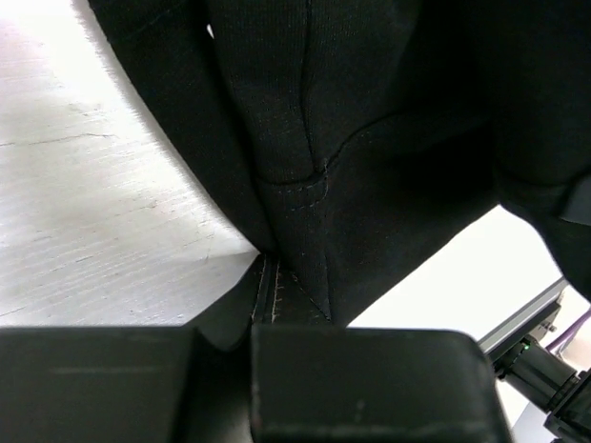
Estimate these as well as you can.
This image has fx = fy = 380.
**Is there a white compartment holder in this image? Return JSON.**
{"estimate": false}

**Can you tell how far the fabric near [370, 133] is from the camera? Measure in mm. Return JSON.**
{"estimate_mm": 142}

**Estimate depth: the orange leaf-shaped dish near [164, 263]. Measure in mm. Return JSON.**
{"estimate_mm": null}

